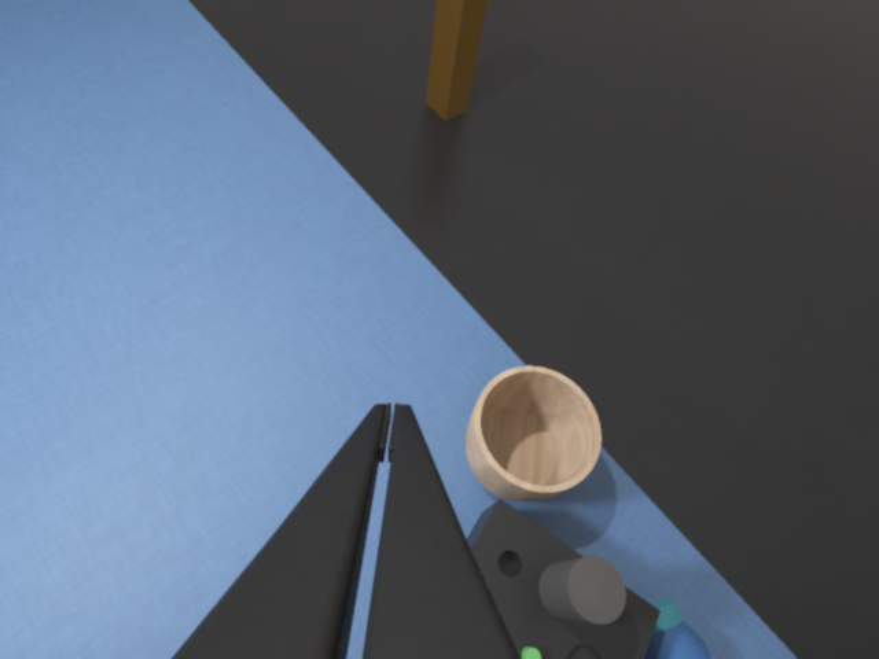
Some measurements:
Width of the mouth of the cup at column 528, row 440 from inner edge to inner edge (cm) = 8.8
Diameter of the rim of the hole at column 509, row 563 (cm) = 1.6
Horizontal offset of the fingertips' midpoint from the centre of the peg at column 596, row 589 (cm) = 13.0
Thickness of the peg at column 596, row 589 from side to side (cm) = 3.4
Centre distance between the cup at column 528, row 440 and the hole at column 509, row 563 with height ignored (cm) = 9.6
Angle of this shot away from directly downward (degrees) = 29
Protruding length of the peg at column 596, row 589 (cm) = 5.4
